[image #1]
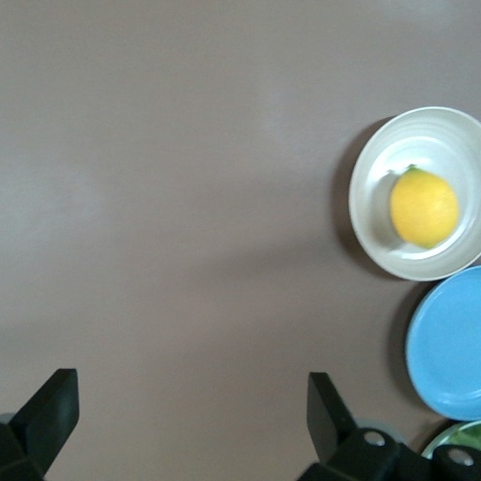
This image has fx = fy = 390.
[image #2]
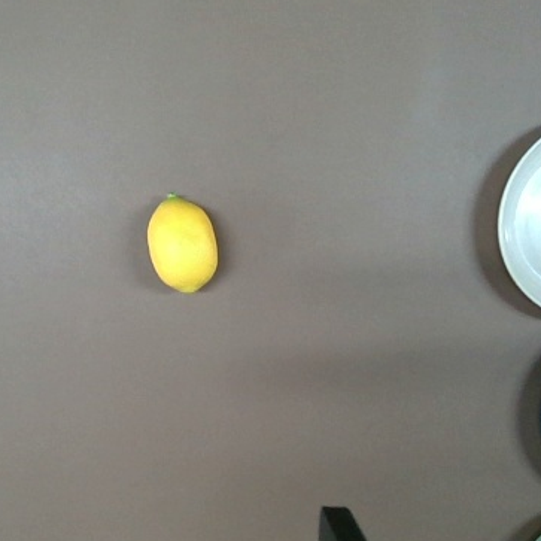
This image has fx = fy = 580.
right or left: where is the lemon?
left
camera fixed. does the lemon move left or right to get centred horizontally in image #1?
left
